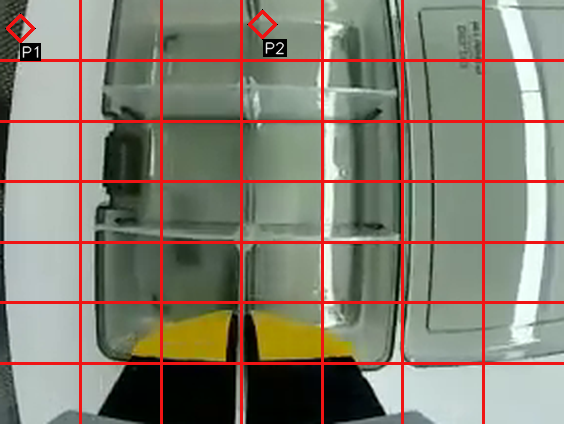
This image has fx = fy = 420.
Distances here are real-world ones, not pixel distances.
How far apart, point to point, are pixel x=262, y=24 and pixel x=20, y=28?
6.4 inches
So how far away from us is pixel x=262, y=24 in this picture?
7.6 inches
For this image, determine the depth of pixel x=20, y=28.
8.3 inches
